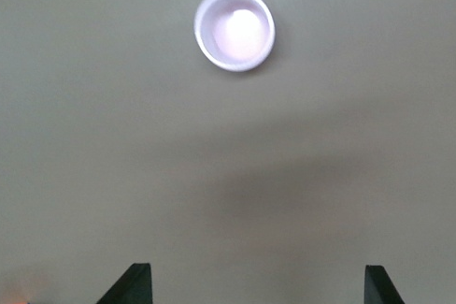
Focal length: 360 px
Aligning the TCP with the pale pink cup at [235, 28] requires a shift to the left.
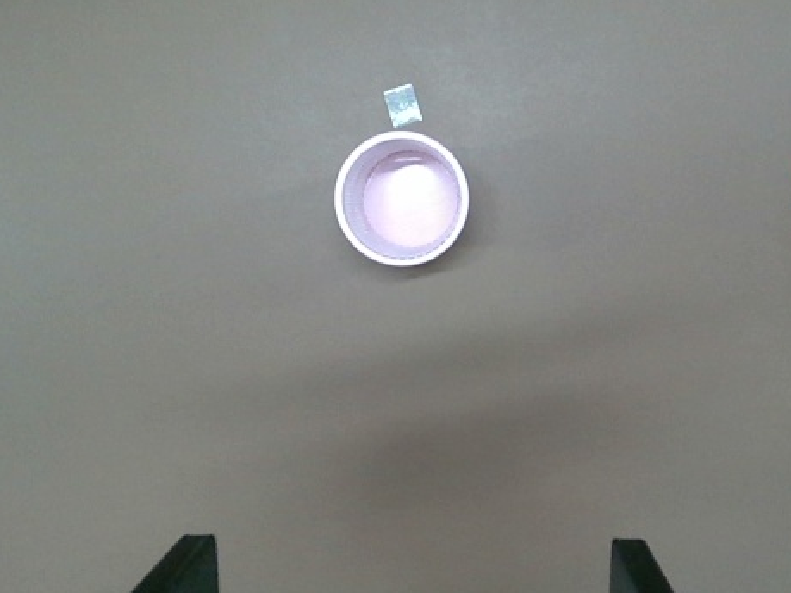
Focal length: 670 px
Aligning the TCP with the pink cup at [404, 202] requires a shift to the left.
